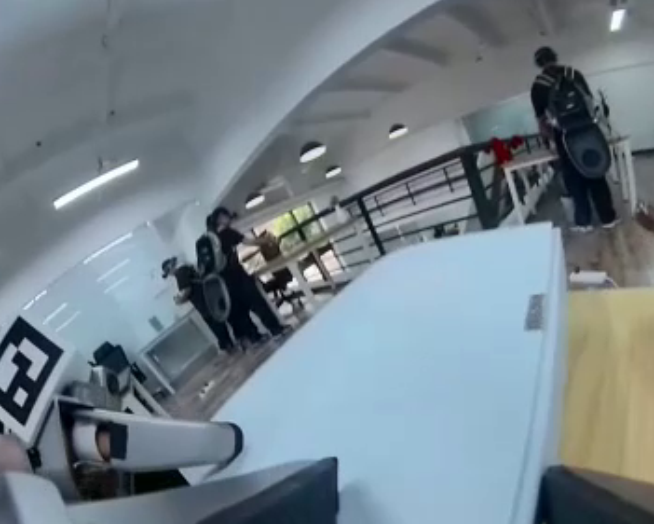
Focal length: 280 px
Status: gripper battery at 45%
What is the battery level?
45%

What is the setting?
It is a bright indoor room with white walls, desks and ceiling lights.

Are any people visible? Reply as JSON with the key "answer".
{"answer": "yes"}

How much distance separates the camera from the surface at column 613, row 282? Round it.
3 feet

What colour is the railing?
Black

